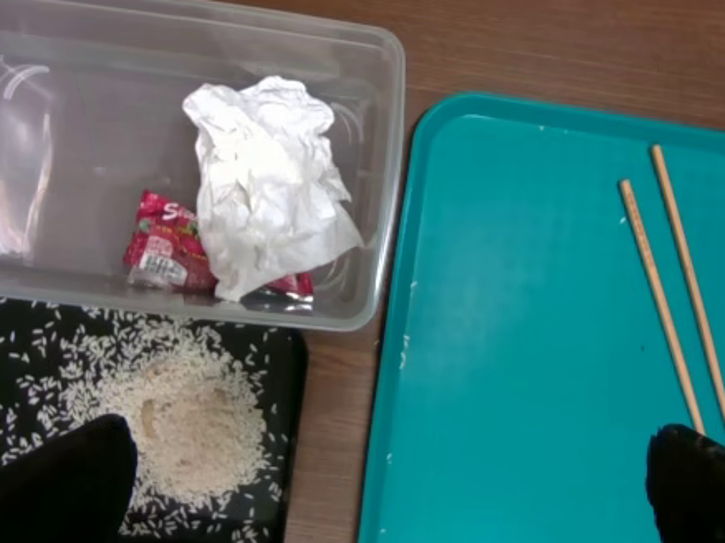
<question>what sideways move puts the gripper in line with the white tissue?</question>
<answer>left: 3.2 in</answer>
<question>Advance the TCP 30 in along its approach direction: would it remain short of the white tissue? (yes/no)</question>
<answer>no</answer>
